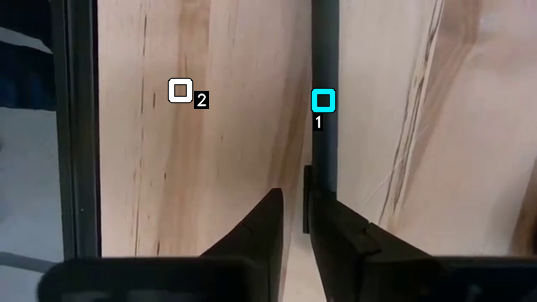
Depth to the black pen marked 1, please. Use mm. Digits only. 98
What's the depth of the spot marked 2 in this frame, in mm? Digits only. 106
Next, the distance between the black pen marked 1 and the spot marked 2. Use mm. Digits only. 55
